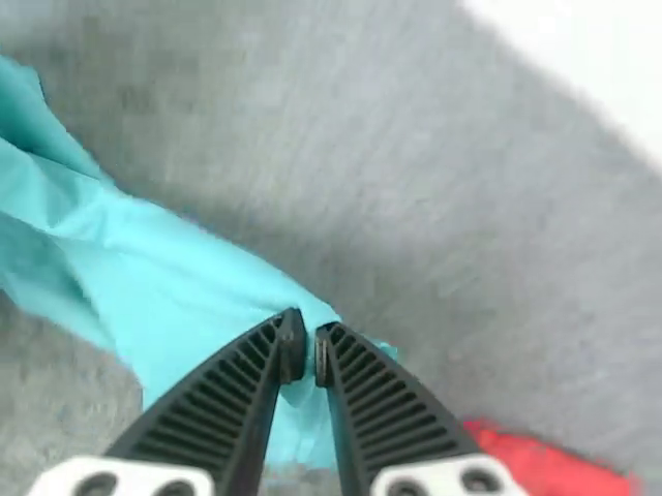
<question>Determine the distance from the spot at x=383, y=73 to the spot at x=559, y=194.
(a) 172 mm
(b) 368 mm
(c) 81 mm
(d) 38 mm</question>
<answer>a</answer>
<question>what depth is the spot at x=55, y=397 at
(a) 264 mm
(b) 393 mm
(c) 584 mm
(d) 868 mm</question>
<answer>a</answer>
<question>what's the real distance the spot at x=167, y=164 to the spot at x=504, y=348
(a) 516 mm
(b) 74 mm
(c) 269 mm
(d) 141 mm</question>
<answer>c</answer>
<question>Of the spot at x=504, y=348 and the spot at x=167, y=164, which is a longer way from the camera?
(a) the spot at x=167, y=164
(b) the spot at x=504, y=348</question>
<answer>b</answer>
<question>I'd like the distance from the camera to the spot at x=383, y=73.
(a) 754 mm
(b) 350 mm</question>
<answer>b</answer>
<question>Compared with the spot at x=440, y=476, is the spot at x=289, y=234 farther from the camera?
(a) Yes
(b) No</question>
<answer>a</answer>
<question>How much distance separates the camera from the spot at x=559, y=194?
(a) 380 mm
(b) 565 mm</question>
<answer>a</answer>
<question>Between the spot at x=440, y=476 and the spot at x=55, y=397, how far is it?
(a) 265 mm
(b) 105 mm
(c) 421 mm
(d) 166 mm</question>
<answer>a</answer>
